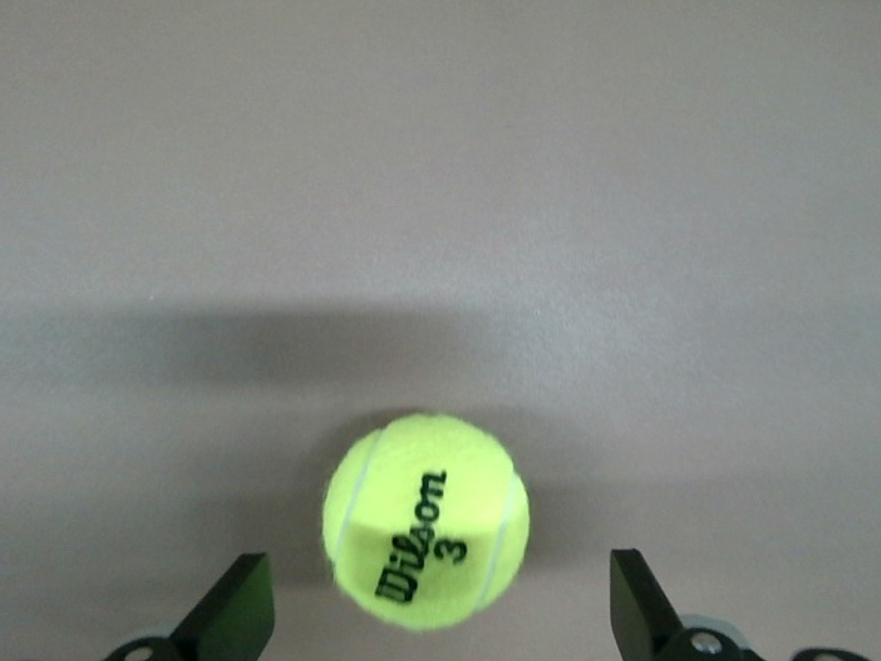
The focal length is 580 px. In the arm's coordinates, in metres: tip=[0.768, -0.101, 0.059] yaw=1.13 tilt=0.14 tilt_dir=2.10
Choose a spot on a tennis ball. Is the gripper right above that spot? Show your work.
Tennis ball: at (427, 520)
Where the gripper would land: (441, 564)
Gap right in the image ≈ -0.004 m
Gap up in the image ≈ 0.014 m
Image right, in the arm's axes = (cos(yaw), sin(yaw)) = (cos(1.13), sin(1.13)) = (0.427, 0.904)
Image up, in the arm's axes = (-sin(yaw), cos(yaw)) = (-0.904, 0.427)
Move = gap right × image right + gap up × image up = -0.004 × (0.427, 0.904) + 0.014 × (-0.904, 0.427) = (-0.014, 0.002) m
Target = tip + move = (0.768, -0.101) + (-0.014, 0.002) = (0.754, -0.099) m
Distance to move = √((-0.014)² + 0.002²) = 0.014 m
Lined up (within 0.02 m)? 0.014 < 0.02, so yes
